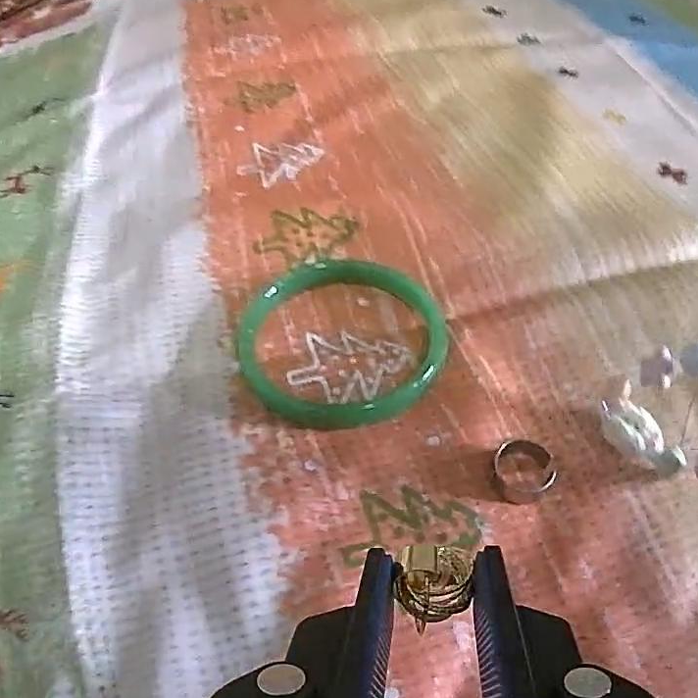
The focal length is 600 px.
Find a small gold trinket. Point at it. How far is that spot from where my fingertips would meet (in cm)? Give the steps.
Where the fingertips would meet: pixel (431, 580), depth ≈ 13.1 cm
Small gold trinket: pixel (437, 582), depth ≈ 12.1 cm
Ahead = object depth - fingertip depth = 12.1 - 13.1 = -1.0 cm
Right of the fingertips ≈ 0.1 cm
Down from the fingertips ≈ -0.2 cm
Straight-line distance = √(ahead² + right² + down²) = √((-1.0)² + 0.1² + (-0.2)²) = 1.0 cm
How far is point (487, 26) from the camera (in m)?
0.372
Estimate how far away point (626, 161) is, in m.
0.283
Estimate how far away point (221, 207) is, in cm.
24.7
